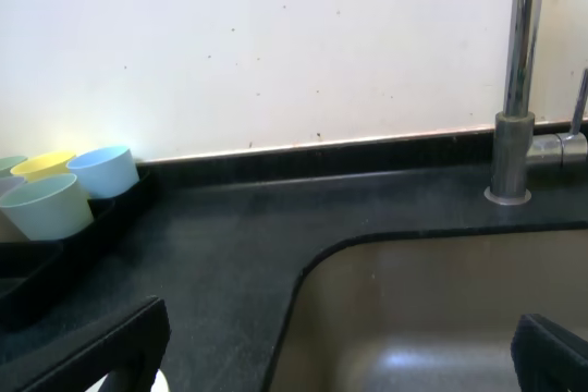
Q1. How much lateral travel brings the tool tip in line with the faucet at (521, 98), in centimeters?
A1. Right: 17.6 cm

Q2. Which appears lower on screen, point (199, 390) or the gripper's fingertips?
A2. Point (199, 390)

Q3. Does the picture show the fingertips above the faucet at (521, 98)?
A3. No

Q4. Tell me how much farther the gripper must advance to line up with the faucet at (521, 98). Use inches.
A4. 11.7 in

